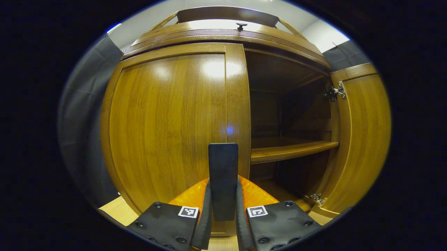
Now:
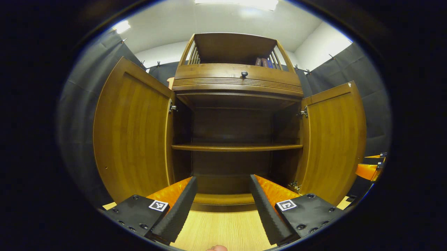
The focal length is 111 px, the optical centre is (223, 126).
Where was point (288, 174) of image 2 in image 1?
[307, 182]
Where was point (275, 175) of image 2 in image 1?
[284, 180]
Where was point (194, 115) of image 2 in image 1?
hidden
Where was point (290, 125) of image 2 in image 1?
[312, 111]
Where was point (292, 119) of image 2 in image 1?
[315, 103]
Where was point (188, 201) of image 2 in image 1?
on the gripper
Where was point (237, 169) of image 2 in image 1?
hidden
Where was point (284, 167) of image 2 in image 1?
[301, 172]
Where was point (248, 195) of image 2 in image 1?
hidden
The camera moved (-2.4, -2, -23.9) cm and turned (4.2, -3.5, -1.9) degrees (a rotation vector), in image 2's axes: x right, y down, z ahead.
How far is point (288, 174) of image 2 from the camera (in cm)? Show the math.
Same point in image 1: (307, 182)
Lens distortion: too large to triangulate
Estimated depth ≈ 48.6 cm
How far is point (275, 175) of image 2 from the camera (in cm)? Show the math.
Same point in image 1: (284, 180)
Lens distortion: too large to triangulate
Estimated depth ≈ 66.0 cm
